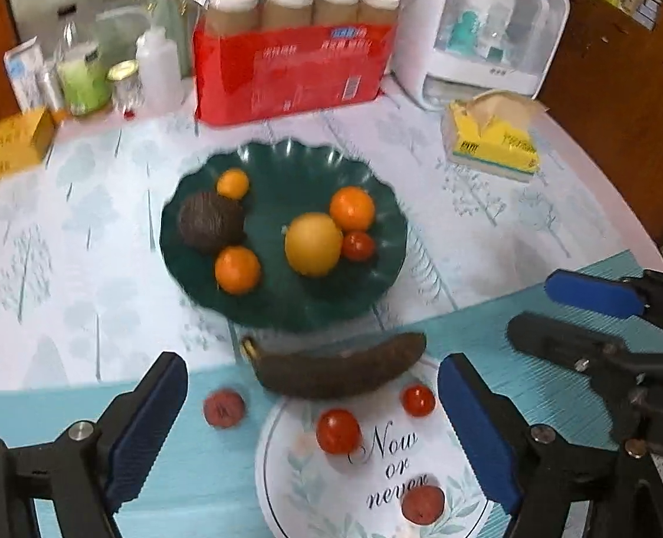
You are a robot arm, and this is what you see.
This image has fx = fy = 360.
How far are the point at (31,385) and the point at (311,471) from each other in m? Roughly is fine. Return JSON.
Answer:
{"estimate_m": 0.26}
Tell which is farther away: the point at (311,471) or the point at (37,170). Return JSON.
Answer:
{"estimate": "point at (37,170)"}
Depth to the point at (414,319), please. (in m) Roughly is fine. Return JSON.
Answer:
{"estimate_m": 0.33}
